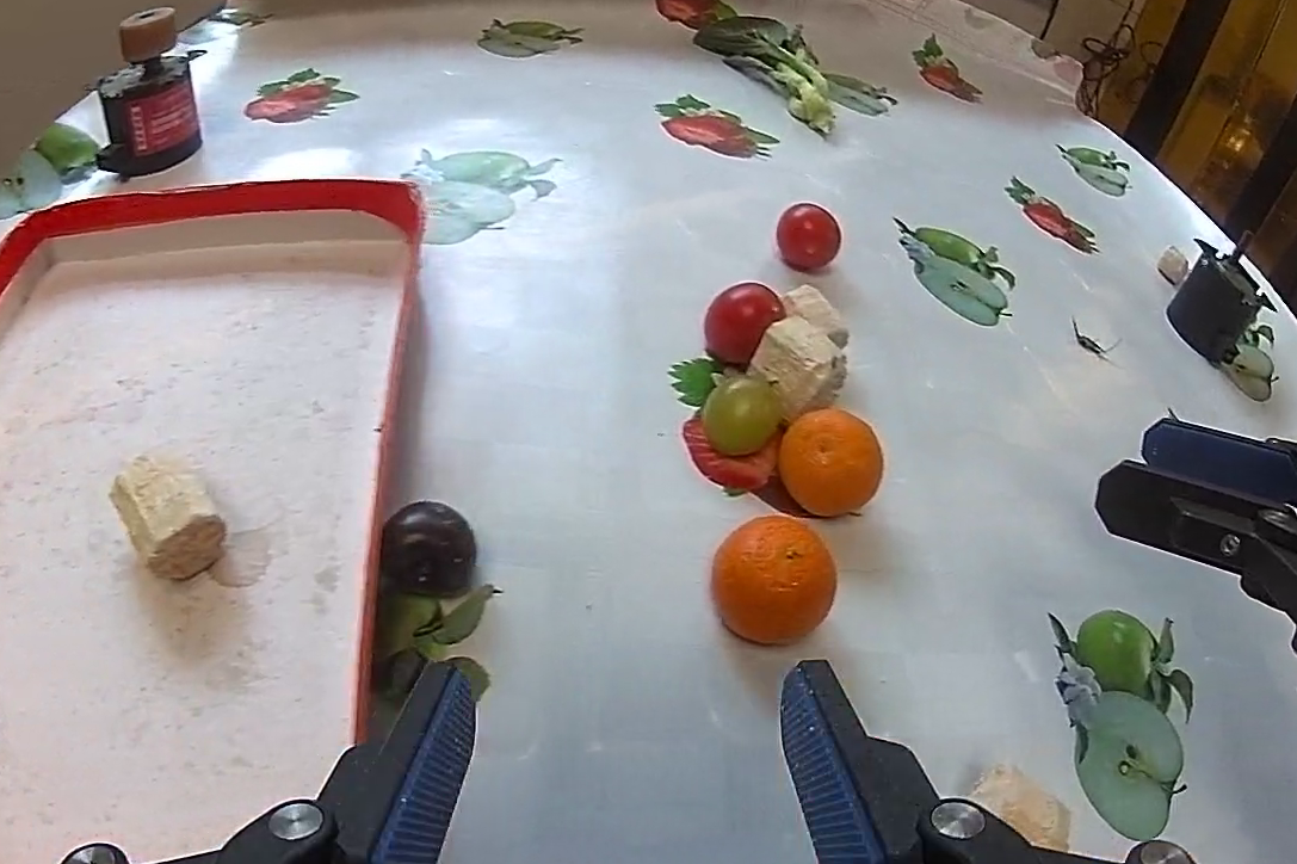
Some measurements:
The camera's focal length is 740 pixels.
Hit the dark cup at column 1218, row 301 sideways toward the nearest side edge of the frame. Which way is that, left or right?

Right.

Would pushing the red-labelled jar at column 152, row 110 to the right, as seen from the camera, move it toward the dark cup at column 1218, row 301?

Yes.

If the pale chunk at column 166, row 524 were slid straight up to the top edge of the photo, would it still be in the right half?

No.

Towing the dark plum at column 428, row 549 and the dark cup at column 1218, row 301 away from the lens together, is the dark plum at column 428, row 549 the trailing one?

Yes.

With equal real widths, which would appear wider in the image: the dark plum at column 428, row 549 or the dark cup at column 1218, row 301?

The dark plum.

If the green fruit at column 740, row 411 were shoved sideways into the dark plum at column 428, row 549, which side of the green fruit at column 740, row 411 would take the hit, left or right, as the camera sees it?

Left.

